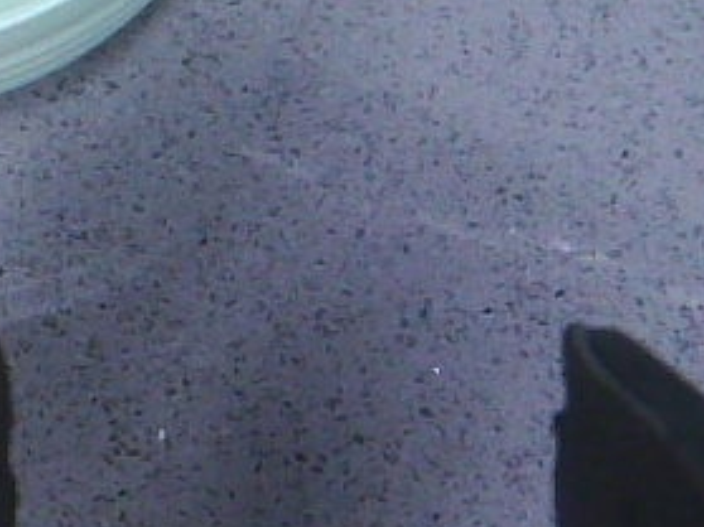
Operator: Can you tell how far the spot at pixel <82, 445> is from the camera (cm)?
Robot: Its depth is about 30.1 centimeters.
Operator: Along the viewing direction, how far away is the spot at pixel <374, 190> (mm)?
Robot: Close to 330 millimeters.
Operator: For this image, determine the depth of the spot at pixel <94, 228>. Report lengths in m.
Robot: That's 0.316 meters.
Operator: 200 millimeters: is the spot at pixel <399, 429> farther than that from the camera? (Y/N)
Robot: Y
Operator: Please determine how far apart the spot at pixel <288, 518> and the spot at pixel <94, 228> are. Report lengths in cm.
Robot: Roughly 8.7 centimeters in a straight line.
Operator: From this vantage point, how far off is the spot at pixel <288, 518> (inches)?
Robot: I'd estimate 11.9 inches.
